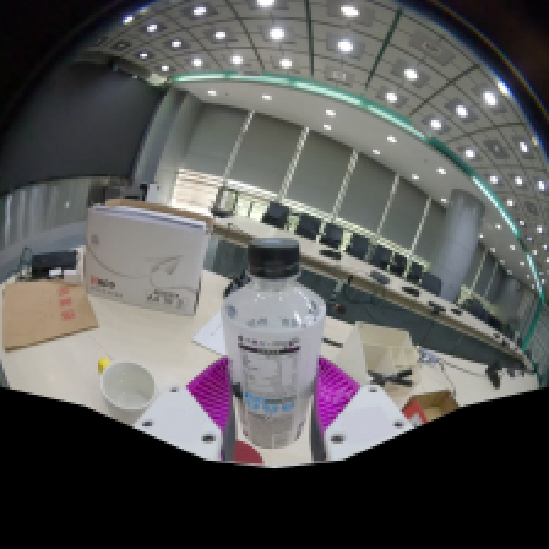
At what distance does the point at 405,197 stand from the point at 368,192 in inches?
47.22

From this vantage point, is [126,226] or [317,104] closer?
[126,226]

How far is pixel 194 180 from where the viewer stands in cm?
459.6

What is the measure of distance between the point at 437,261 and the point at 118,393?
5202 mm

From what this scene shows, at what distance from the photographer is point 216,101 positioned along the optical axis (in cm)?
369.5

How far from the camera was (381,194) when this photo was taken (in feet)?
15.89

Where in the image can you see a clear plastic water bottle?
(275, 344)

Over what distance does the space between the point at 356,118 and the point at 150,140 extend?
3.93m

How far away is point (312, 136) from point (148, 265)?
5.27 m

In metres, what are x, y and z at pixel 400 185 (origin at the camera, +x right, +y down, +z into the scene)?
(3.390, -2.397, 4.722)

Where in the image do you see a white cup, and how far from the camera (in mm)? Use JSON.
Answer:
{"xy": [128, 386], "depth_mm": 224}

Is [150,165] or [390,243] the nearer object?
[150,165]

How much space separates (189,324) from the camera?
0.48 m

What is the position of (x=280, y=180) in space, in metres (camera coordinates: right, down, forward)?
(0.112, -2.196, 4.723)

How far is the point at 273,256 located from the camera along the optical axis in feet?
0.31

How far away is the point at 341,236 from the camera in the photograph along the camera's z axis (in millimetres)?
4932

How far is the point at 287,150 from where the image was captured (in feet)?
14.69

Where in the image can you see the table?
(62,368)

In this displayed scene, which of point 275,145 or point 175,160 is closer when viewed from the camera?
point 175,160

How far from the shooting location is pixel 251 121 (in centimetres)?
417.3
